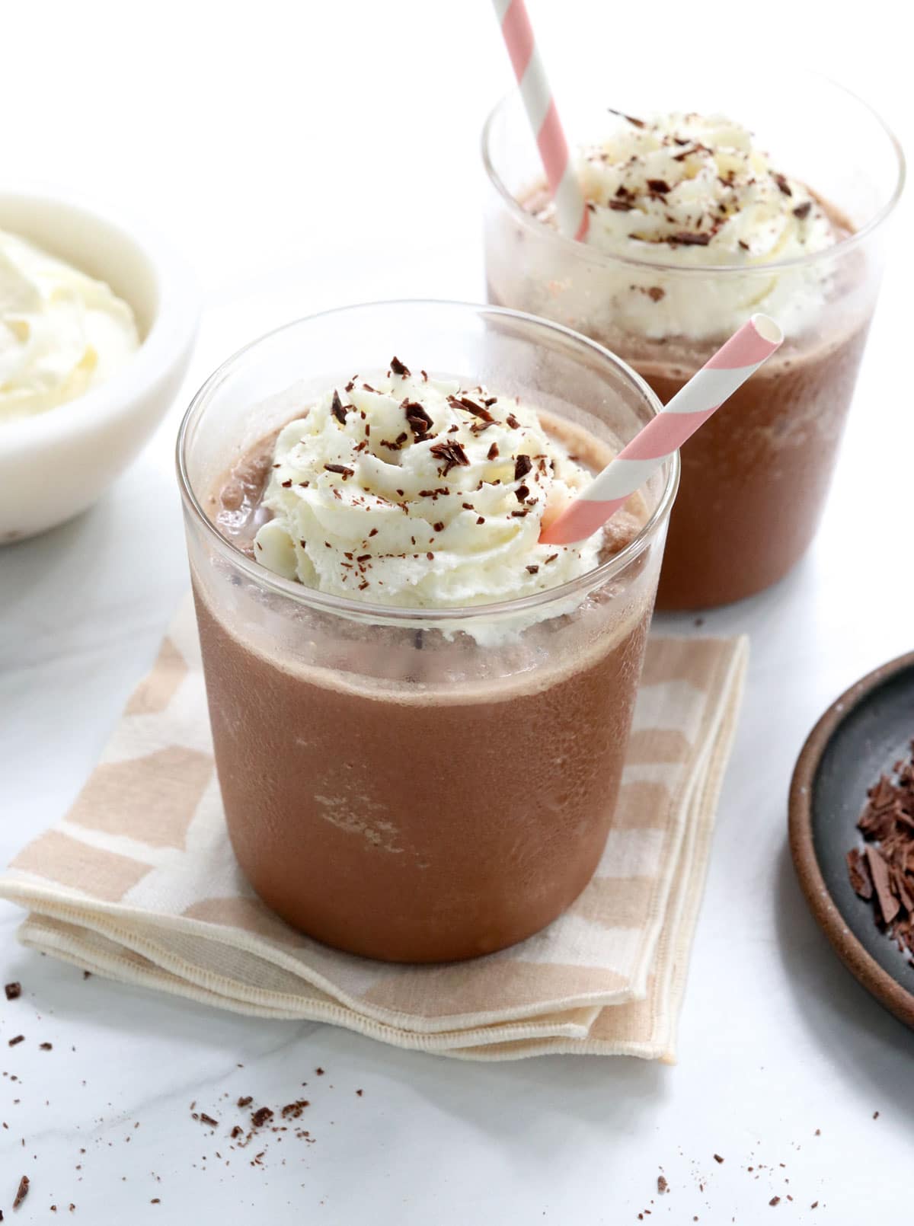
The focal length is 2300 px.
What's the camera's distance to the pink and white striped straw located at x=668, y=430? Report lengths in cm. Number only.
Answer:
38.5
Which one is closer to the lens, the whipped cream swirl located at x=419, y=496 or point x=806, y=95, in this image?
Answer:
whipped cream swirl located at x=419, y=496
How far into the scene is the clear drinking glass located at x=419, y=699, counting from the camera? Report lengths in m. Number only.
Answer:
0.387
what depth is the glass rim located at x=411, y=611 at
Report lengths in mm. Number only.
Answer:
373
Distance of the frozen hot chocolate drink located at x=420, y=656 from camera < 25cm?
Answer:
no
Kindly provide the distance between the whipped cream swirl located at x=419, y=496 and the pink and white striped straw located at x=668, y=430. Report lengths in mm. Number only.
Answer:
44
